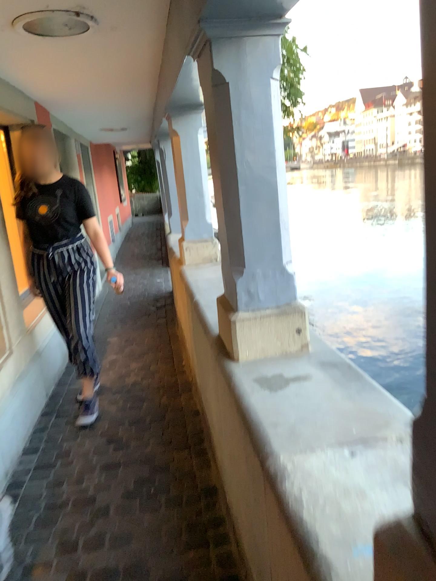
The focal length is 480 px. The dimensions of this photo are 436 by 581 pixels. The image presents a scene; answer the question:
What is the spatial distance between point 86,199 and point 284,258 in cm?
161

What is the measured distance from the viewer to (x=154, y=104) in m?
4.36

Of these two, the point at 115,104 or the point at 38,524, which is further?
the point at 115,104

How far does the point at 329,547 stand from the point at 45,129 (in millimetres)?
2646

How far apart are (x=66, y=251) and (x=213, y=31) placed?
1.69 m

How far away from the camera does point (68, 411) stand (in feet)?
9.86

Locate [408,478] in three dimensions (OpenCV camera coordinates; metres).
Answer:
(0.39, 0.40, 0.99)

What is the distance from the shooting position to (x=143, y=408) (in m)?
3.01

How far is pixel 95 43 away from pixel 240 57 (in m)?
1.38

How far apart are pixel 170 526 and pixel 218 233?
46.8 inches

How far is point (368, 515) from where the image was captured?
37.0 inches

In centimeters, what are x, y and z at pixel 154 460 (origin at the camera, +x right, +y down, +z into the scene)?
(-31, 88, 242)

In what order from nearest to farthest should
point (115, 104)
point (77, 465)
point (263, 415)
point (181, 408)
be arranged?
point (263, 415), point (77, 465), point (181, 408), point (115, 104)

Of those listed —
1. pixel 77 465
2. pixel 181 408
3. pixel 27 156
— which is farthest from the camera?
pixel 181 408

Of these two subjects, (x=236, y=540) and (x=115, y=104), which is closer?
(x=236, y=540)

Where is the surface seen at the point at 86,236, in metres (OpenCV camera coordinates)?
(-0.79, -0.29, 2.94)

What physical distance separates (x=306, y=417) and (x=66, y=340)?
2083mm

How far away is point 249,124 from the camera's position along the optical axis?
1.59 m

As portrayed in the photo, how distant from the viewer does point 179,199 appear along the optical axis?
3.68 meters

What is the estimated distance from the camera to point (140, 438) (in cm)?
265

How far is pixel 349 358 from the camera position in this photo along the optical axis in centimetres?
168

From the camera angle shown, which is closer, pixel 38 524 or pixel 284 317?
pixel 284 317

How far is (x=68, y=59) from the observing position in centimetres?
280
